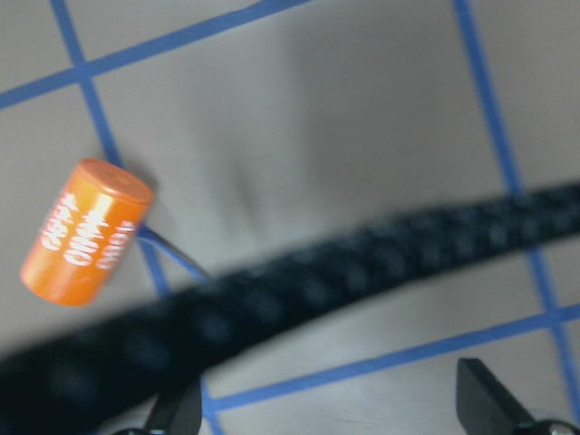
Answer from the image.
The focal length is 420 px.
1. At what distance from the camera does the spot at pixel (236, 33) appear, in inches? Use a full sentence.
Measured from the camera, the spot at pixel (236, 33) is 9.7 inches away.
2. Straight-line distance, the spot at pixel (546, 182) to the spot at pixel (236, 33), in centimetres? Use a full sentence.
A straight line from the spot at pixel (546, 182) to the spot at pixel (236, 33) would be 19.6 centimetres long.
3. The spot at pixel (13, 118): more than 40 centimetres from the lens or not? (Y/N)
N
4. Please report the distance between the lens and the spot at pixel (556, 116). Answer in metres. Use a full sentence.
The distance between the lens and the spot at pixel (556, 116) is 0.229 metres.
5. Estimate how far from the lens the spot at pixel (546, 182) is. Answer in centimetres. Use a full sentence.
From the viewpoint of this photo, the spot at pixel (546, 182) is 23.3 centimetres away.
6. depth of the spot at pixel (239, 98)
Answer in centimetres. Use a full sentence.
The spot at pixel (239, 98) appears at a camera distance of 25.0 centimetres.
